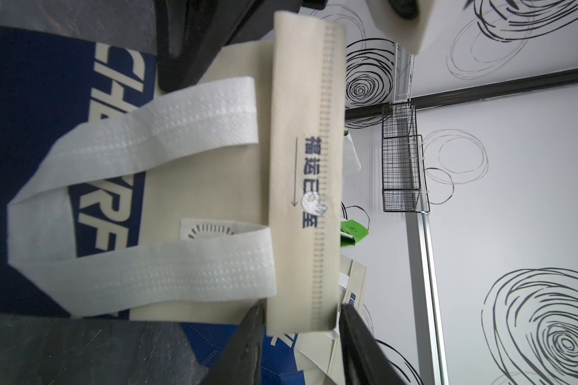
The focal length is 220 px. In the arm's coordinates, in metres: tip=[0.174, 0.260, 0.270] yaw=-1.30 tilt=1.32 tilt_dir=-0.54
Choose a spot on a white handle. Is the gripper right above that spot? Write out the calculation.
White handle: at (149, 140)
Where the gripper would land: (304, 314)
Gap right in the picture ≈ -0.045 m
Gap up in the picture ≈ 0.064 m
Picture right, in the arm's axes = (cos(yaw), sin(yaw)) = (cos(-1.30), sin(-1.30)) = (0.267, -0.964)
Picture up, in the arm's axes = (-sin(yaw), cos(yaw)) = (0.964, 0.267)
Move = gap right × picture right + gap up × picture up = -0.045 × (0.267, -0.964) + 0.064 × (0.964, 0.267) = (0.050, 0.060) m
New position = tip + move = (0.174, 0.260) + (0.050, 0.060) = (0.224, 0.320) m
Distance to move = √(0.050² + 0.060²) = 0.078 m
Lined up (within 0.02 m)? 0.078 ≥ 0.02, so no
